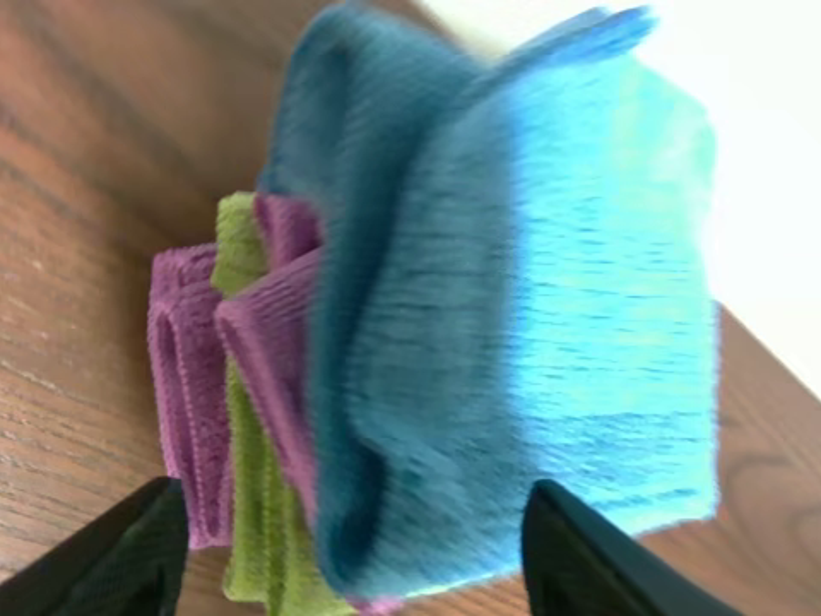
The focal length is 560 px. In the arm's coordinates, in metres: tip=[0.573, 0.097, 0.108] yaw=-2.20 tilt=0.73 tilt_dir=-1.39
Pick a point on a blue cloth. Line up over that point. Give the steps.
Blue cloth: pixel (519, 293)
Spot straight below the gripper: (188, 427)
Offset right in the image ≈ 0.036 m
Offset up in the image ≈ 0.039 m
Image right, in the arm's axes = (cos(yaw), sin(yaw)) = (cos(-2.20), sin(-2.20)) = (-0.589, -0.808)
Image up, in the arm's axes = (-sin(yaw), cos(yaw)) = (0.808, -0.589)
Move = offset right * image right + offset up * image up = 0.036 * (-0.589, -0.808) + 0.039 * (0.808, -0.589) = (0.010, -0.052) m
Target = tip + move = (0.573, 0.097) + (0.010, -0.052) = (0.583, 0.045) m
Distance to move = sqrt(0.010^2 + (-0.052)^2) = 0.053 m
Lined up before the move (within 0.02 m)? 0.053 >= 0.02, so no
